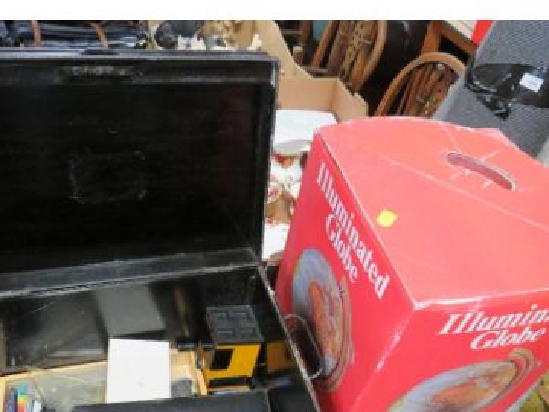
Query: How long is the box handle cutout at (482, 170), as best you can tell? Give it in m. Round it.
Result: I make the box handle cutout at (482, 170) about 0.08 metres.
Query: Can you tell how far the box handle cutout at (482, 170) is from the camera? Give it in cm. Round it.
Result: About 72 centimetres.
